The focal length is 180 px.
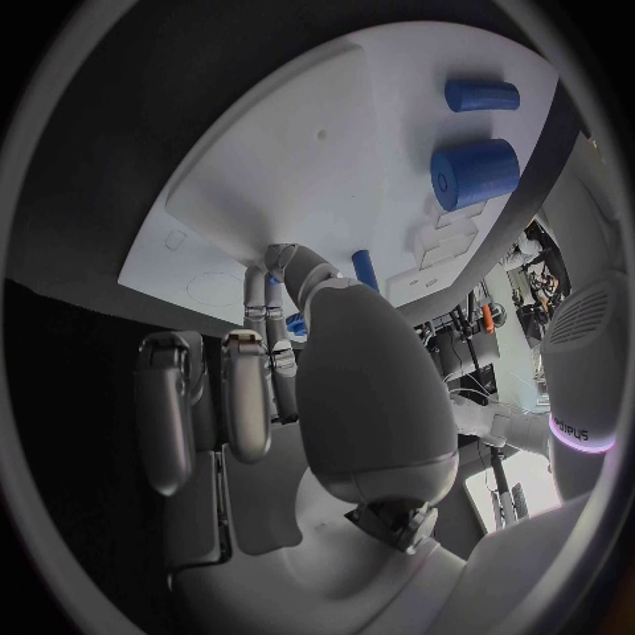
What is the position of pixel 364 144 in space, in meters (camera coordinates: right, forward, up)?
(0.026, 0.071, 0.069)

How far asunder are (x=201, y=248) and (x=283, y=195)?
0.251 ft

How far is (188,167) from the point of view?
0.206 ft

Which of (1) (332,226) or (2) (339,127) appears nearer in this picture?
(2) (339,127)

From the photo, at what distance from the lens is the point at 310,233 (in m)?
0.120

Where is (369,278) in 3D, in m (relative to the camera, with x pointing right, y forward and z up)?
(0.046, 0.139, 0.025)

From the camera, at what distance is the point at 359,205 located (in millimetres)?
107

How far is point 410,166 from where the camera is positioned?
0.297ft

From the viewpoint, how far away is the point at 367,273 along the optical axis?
14.0cm

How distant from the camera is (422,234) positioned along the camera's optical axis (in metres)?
0.149

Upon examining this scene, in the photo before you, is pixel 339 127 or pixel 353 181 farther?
pixel 353 181

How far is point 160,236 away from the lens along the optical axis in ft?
0.304

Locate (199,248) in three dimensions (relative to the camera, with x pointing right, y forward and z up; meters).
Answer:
(-0.087, 0.115, 0.042)

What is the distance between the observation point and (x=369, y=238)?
0.459 ft

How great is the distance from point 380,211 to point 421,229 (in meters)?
0.067

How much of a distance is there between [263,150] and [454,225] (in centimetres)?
16.8

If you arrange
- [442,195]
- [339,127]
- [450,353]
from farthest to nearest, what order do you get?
[450,353] > [442,195] > [339,127]

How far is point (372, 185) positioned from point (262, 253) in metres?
0.082

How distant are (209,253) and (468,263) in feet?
1.359

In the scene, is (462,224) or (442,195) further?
(462,224)

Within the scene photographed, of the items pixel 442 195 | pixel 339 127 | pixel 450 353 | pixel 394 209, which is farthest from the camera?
pixel 450 353

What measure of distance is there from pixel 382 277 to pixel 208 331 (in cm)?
27.9

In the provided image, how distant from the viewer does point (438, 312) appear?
1.986ft
